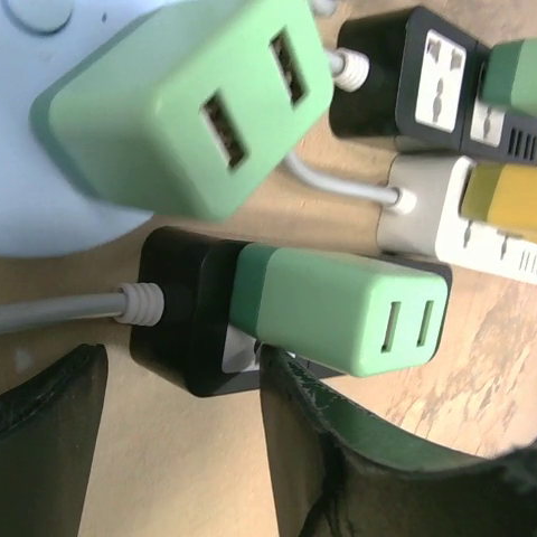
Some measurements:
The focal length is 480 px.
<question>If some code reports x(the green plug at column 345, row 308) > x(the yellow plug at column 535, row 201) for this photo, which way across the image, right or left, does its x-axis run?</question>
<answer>left</answer>
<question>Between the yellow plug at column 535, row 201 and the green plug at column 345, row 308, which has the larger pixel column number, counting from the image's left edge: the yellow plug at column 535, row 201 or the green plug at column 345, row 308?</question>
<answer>the yellow plug</answer>
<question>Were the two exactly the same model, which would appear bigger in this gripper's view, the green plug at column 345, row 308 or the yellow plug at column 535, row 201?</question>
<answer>the green plug</answer>
